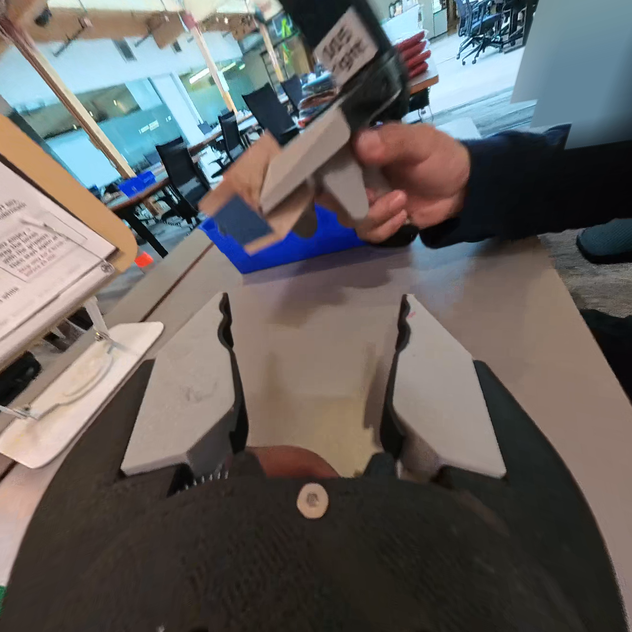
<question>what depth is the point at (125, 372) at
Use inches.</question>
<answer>14.8in.</answer>
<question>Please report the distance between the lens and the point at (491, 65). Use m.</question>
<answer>4.045m, roughly.</answer>
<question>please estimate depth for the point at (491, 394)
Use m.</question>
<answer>About 0.076m from the camera.</answer>
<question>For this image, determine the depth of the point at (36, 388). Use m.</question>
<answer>Close to 0.451m.</answer>
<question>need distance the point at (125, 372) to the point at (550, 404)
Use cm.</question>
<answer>Around 47.0cm, point to point.</answer>
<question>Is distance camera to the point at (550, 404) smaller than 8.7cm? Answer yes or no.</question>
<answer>No.</answer>
